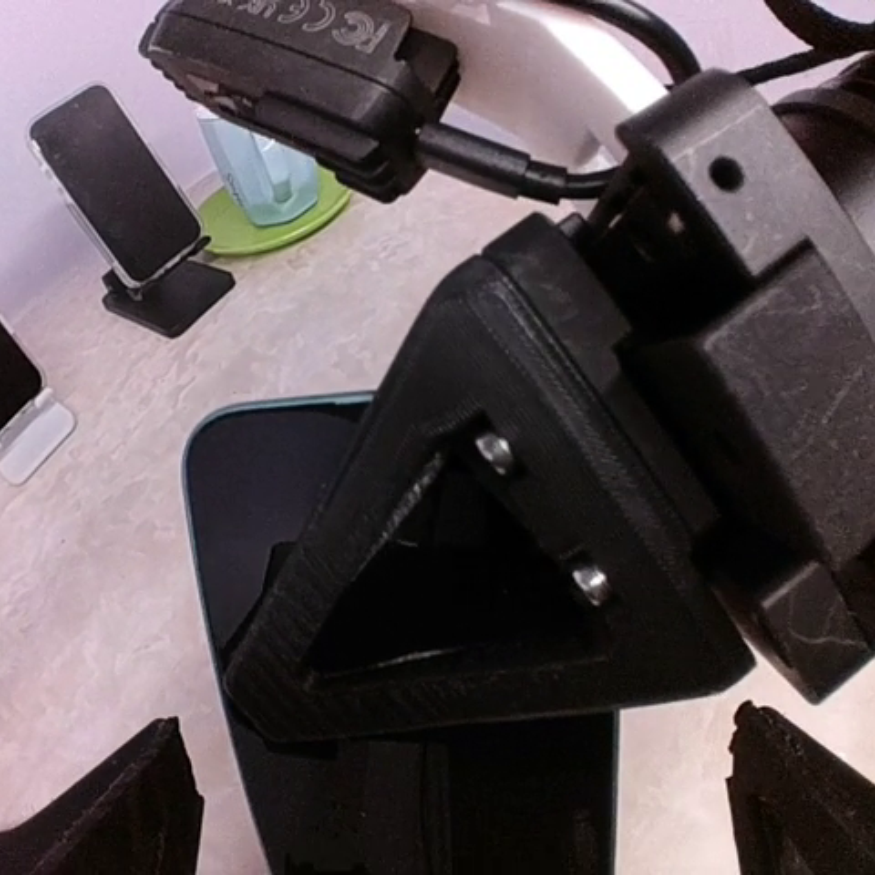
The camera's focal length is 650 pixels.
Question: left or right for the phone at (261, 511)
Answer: Left, no doubt.

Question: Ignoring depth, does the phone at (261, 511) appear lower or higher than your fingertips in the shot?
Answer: The phone at (261, 511) is higher in the shot.

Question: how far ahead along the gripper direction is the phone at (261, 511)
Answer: 0.023 m in the pointing direction.

